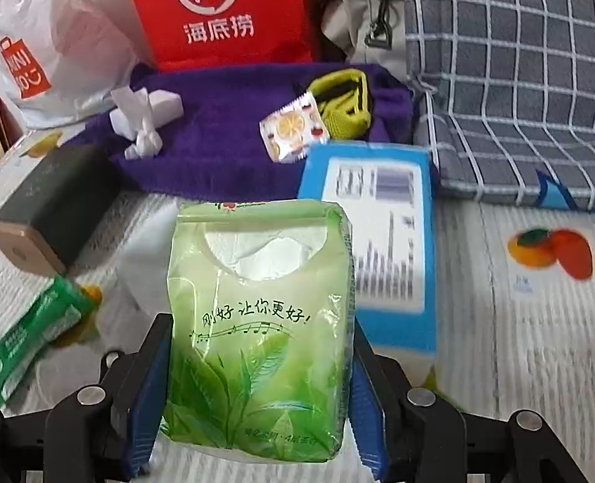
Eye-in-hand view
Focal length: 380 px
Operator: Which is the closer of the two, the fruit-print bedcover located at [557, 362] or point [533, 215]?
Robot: the fruit-print bedcover located at [557, 362]
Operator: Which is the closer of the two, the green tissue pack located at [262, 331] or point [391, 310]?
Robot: the green tissue pack located at [262, 331]
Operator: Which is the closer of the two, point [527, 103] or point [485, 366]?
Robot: point [485, 366]
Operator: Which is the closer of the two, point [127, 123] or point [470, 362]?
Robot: point [470, 362]
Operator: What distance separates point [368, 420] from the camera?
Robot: 3.1 inches
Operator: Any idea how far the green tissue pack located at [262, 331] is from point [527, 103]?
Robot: 15.9 inches
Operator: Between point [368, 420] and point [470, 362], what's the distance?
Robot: 6.6 inches
